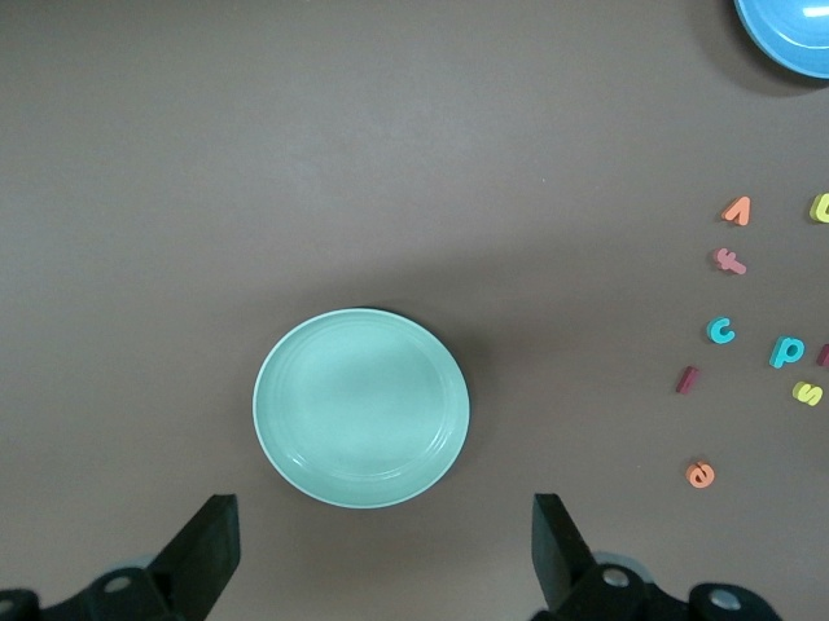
* **end effector lateral offset to the blue plate at pixel (360,397):** Left: 4.5 centimetres.
* **the blue plate at pixel (360,397) approach-axis distance ahead of gripper:** 31.1 centimetres.
